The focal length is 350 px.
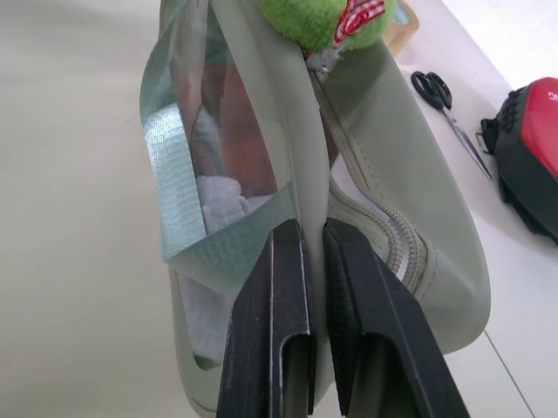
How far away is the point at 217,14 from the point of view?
0.135m

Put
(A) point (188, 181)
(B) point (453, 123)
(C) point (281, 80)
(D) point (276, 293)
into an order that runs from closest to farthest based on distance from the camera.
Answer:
(D) point (276, 293), (C) point (281, 80), (A) point (188, 181), (B) point (453, 123)

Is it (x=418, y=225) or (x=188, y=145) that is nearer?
(x=418, y=225)

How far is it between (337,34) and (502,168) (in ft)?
1.260

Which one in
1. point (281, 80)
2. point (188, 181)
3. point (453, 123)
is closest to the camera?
point (281, 80)

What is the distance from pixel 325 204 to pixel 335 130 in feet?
0.156

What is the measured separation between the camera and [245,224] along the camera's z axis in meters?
0.111

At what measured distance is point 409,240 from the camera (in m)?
0.102

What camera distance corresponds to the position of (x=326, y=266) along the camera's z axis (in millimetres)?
82

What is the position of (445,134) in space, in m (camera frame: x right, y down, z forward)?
(0.212, -0.093, 0.429)

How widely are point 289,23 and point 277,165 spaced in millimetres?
43

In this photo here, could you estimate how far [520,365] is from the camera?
278 mm

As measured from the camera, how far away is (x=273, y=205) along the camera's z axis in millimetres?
104

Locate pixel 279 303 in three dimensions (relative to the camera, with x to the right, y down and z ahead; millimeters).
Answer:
(1, 17, 63)

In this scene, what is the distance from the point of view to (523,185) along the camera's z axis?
1.226 feet

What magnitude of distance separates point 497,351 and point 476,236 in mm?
224

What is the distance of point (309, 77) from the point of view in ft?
0.350

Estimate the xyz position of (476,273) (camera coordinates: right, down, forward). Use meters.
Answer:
(0.063, 0.020, 0.108)

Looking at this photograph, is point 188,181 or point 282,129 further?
point 188,181

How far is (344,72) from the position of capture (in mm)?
136

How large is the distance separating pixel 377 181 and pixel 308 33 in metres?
0.054

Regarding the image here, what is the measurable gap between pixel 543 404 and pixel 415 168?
26.9 centimetres
